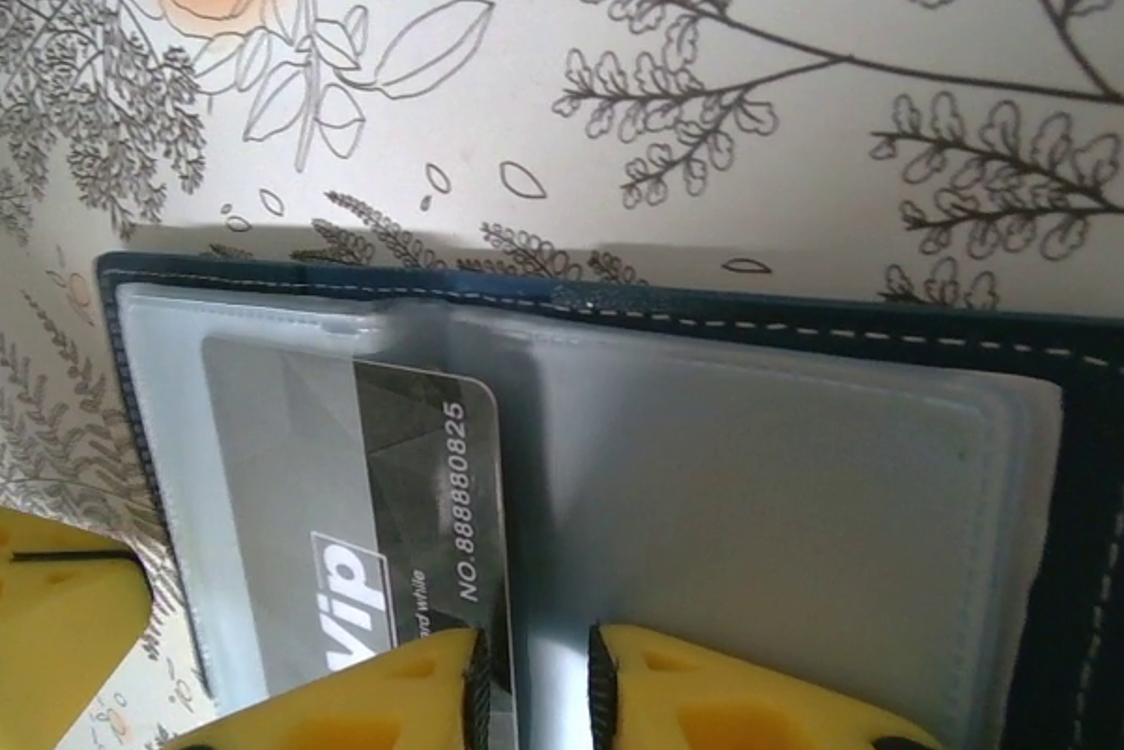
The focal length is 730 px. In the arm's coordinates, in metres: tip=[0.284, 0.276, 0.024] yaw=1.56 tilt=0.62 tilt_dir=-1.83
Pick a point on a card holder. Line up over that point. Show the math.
Card holder: at (1087, 550)
Where the gripper would land: (548, 651)
Gap right in the image ≈ 0.053 m
Gap up in the image ≈ 0.028 m
Image right, in the arm's axes = (cos(yaw), sin(yaw)) = (cos(1.56), sin(1.56)) = (0.011, 1.000)
Image up, in the arm's axes = (-sin(yaw), cos(yaw)) = (-1.000, 0.011)
Move = gap right * image right + gap up * image up = 0.053 * (0.011, 1.000) + 0.028 * (-1.000, 0.011) = (-0.027, 0.053) m
Goal = tip + move = (0.284, 0.276) + (-0.027, 0.053) = (0.257, 0.329) m
Distance to move = sqrt((-0.027)^2 + 0.053^2) = 0.059 m
Lined up to begin with (within 0.02 m)? 0.059 >= 0.02, so no
